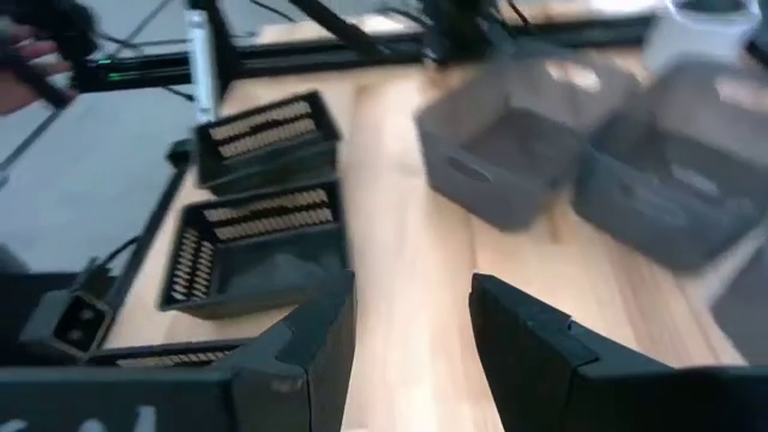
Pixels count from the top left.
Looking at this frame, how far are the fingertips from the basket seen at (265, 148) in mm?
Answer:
406 mm
